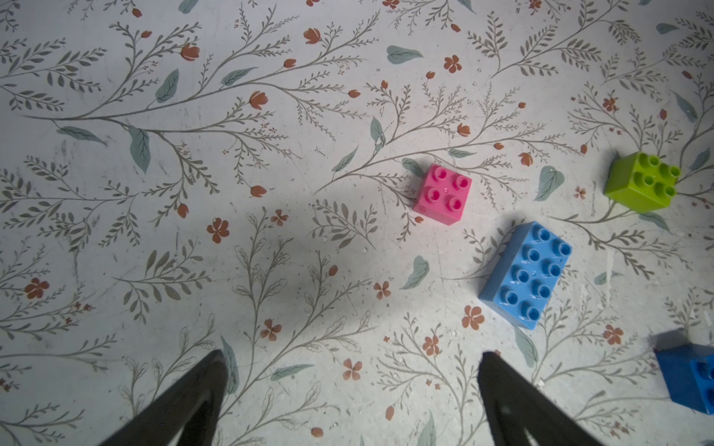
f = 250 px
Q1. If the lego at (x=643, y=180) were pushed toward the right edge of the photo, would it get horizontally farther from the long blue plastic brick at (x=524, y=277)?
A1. yes

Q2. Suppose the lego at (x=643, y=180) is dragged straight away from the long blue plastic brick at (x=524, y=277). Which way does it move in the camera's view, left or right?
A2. right

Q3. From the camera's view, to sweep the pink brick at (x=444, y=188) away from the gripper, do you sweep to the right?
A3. yes

